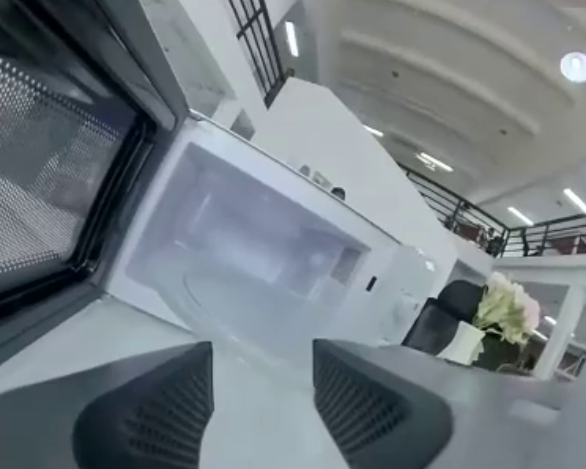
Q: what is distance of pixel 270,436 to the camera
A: I'd estimate 20.7 centimetres.
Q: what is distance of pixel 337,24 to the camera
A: I'd estimate 434.6 centimetres.
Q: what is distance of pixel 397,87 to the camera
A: I'd estimate 514.5 centimetres.
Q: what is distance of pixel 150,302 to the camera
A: I'd estimate 26.0 centimetres.
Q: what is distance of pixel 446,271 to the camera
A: I'd estimate 344.5 centimetres.
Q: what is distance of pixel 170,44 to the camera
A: I'd estimate 248.3 centimetres.
